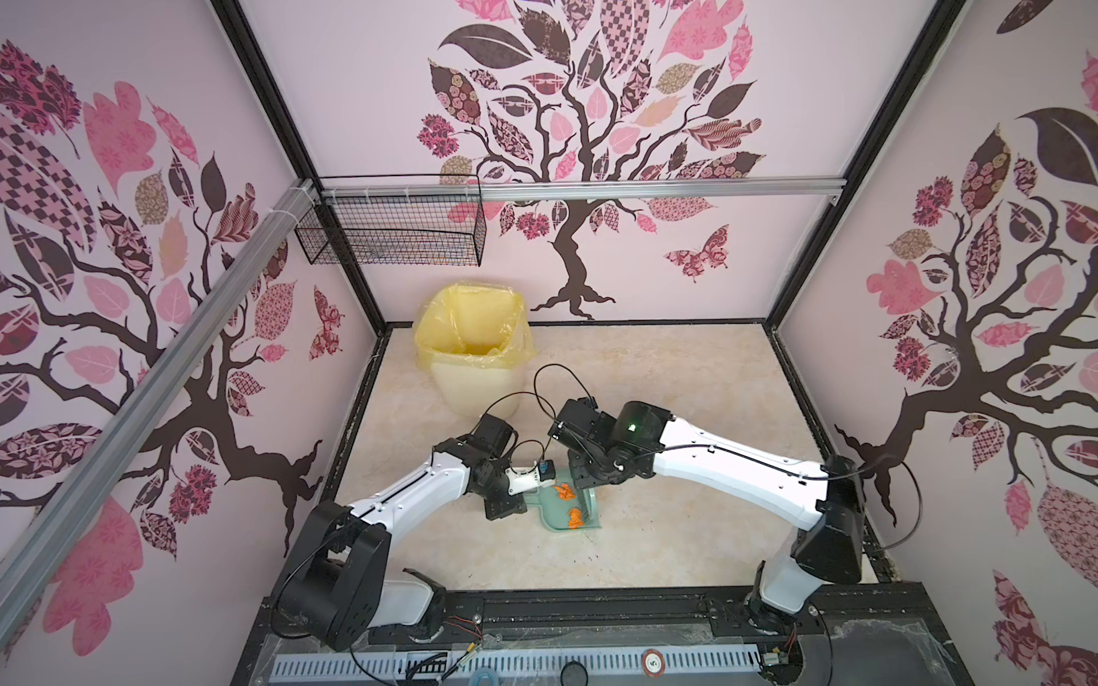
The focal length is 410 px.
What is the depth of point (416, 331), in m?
0.857
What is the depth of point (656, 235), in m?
1.071
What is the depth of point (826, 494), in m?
0.433
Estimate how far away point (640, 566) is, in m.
0.820
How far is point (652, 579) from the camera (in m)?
0.803
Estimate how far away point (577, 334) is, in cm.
121.6
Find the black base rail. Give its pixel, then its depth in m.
(870, 638), 0.741 m
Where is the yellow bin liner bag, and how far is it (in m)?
(459, 324), 0.999 m
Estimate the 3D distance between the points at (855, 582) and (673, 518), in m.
0.440
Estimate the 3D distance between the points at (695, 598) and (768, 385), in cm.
58.0
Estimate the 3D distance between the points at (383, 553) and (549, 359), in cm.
75.9
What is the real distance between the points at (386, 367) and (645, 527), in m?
0.779
